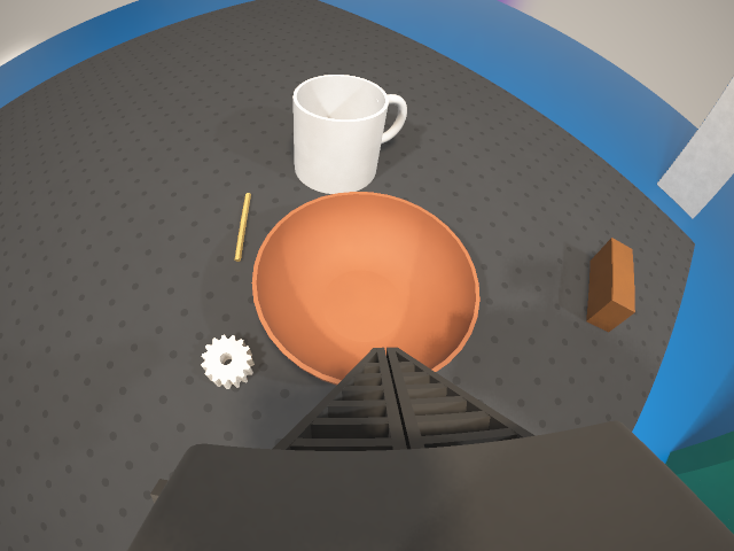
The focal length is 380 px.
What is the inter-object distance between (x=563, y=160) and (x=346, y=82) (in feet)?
1.035

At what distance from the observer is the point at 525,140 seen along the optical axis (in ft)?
1.518

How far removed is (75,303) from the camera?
0.262 m

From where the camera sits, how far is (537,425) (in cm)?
25.8

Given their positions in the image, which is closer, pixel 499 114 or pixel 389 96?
pixel 389 96

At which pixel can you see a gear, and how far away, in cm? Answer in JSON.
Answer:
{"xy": [221, 356], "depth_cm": 25.0}

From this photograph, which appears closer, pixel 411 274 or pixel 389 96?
pixel 411 274

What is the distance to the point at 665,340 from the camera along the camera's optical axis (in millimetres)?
314

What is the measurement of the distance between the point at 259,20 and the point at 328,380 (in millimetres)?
724

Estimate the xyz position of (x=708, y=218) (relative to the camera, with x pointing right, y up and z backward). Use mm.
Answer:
(2294, 382, -1763)

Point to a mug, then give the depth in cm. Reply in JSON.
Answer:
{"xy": [341, 142], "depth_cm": 30.7}

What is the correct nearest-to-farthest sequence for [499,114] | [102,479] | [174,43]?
[102,479], [499,114], [174,43]

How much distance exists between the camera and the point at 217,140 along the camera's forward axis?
389 millimetres

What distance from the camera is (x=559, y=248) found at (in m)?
0.360

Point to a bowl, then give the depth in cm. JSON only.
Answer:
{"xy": [364, 284], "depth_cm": 30.4}

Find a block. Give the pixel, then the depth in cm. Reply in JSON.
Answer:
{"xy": [611, 286], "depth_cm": 28.8}

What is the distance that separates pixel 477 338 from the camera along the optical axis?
0.965 ft

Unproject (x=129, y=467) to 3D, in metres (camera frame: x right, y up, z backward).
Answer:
(-0.169, -0.136, -0.204)

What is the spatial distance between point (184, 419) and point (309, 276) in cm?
14.8

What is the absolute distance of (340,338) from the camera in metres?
0.277

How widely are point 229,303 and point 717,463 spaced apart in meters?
1.335
